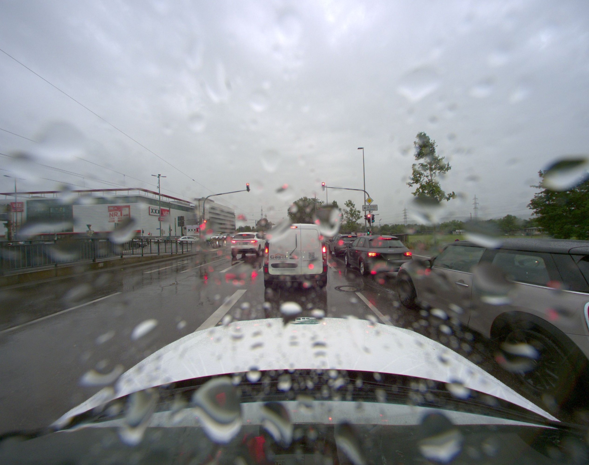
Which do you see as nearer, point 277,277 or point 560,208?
point 277,277

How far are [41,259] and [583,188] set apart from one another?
1852 inches

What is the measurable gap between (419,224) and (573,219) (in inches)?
882

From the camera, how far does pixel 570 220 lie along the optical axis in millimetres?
26487

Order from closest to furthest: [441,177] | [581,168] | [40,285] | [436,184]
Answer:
1. [40,285]
2. [436,184]
3. [441,177]
4. [581,168]

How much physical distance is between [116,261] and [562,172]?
46.6m

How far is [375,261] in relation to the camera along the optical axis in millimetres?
7232

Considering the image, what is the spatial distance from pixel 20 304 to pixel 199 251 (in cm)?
1261

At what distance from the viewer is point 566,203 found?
2727 cm

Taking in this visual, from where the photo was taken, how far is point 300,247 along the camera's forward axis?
5.86m

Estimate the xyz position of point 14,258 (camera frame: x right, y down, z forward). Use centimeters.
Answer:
(-829, 76, 682)

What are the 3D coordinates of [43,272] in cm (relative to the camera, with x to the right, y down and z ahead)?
(-813, 129, 747)

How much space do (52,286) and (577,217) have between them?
47.0 m

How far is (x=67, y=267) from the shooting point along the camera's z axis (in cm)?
822

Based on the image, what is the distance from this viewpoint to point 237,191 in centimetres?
2326

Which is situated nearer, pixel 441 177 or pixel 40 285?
pixel 40 285

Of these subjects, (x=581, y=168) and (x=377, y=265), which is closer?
(x=377, y=265)

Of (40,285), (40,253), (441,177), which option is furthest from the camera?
(441,177)

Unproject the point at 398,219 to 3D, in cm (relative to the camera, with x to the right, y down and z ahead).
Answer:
(1034, -121, 2204)

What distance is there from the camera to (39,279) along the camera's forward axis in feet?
24.0

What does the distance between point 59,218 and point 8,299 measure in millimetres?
17926

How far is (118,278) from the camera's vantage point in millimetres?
10575

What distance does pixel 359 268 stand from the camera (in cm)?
760
